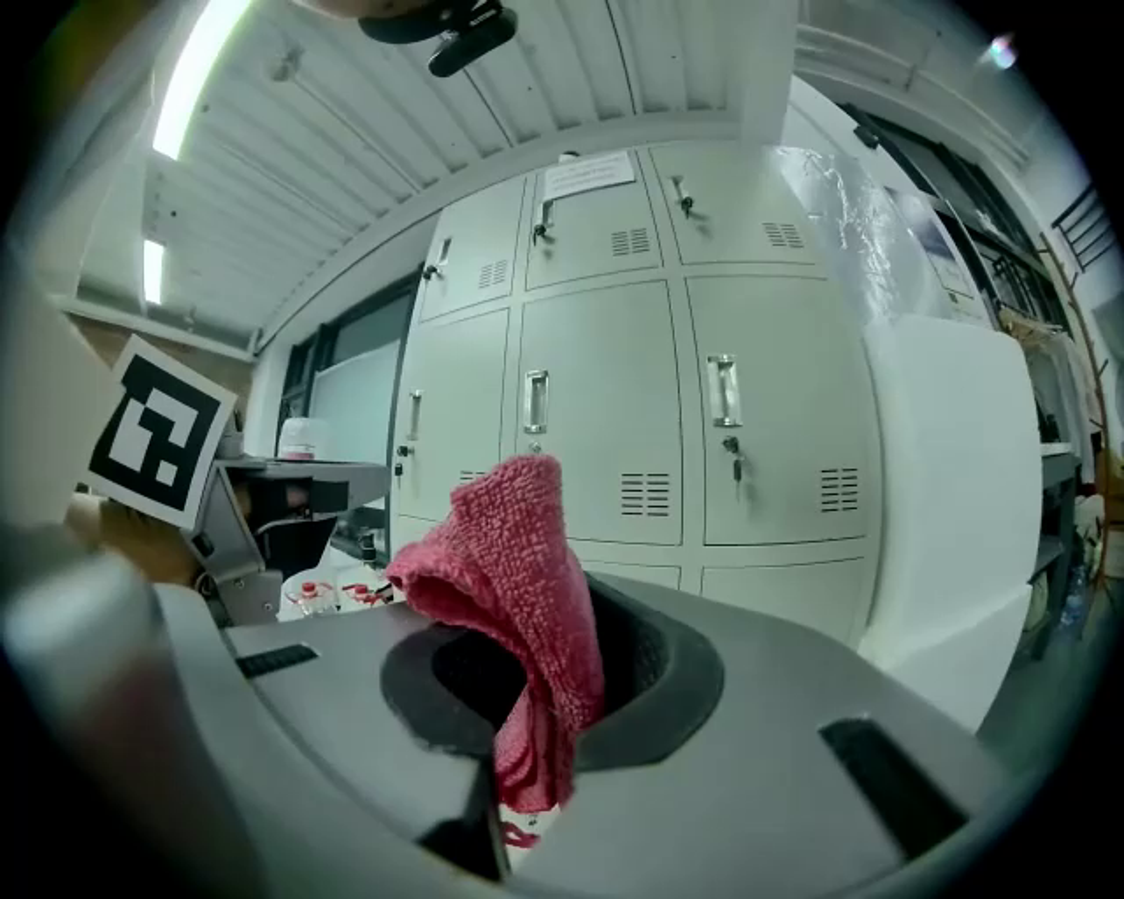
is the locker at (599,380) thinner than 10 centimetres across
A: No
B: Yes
A: No
